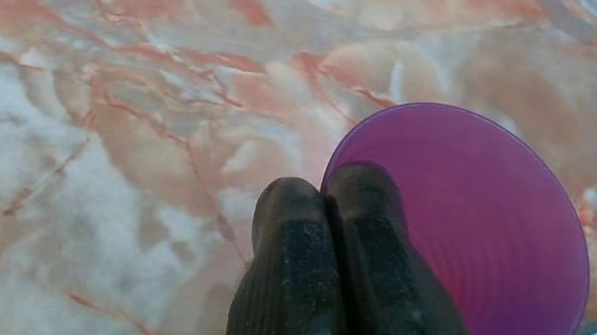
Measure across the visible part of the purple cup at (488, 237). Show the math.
Actual size ≈ 7.6 cm
Edge pixels: (379, 112), (572, 334)
Size in the image = √((572 - 379)² + (334 - 112)²) = 294 px
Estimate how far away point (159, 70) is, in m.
0.206
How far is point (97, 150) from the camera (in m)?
0.181
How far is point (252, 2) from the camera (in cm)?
24.1
